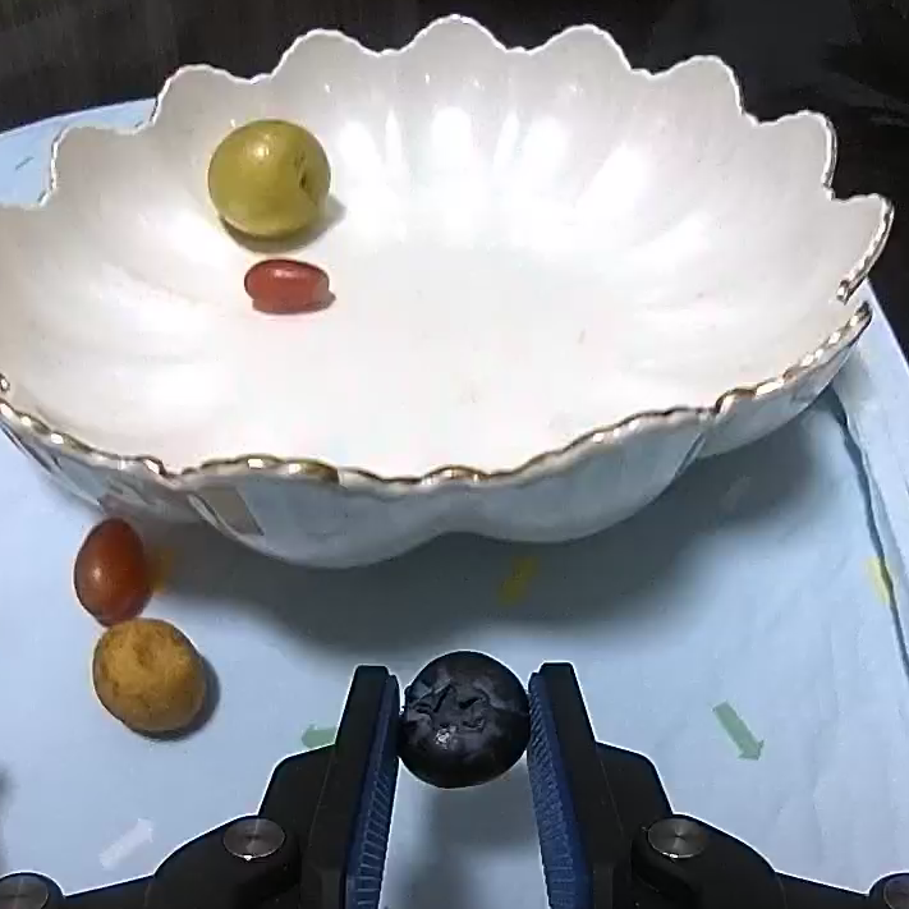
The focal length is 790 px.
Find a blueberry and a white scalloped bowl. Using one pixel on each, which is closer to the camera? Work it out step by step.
Blueberry: pixel (467, 705), depth ≈ 11.6 cm
White scalloped bowl: pixel (595, 278), depth ≈ 27.6 cm
Compare the depths: 11.6 < 27.6
Closer to the camera: blueberry
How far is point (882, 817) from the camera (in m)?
0.142
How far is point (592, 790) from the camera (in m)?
0.087
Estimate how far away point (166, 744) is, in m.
0.167
